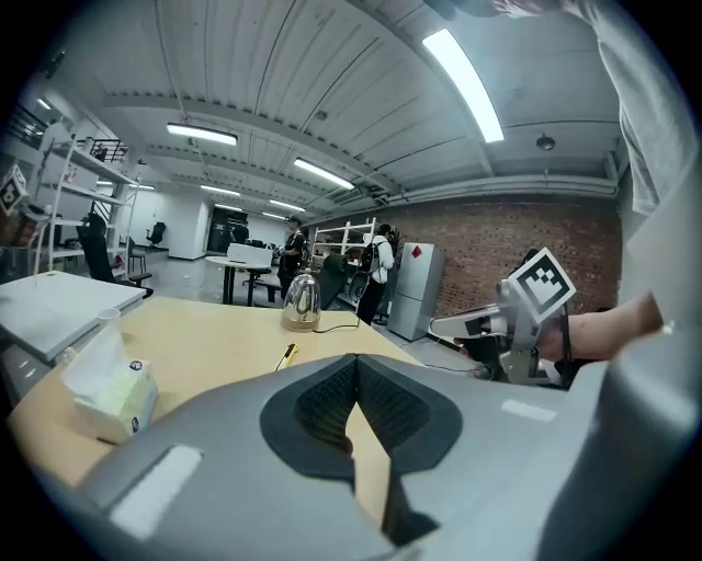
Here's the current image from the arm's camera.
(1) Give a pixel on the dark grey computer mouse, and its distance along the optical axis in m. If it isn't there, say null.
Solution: null
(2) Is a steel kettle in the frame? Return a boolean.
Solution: True
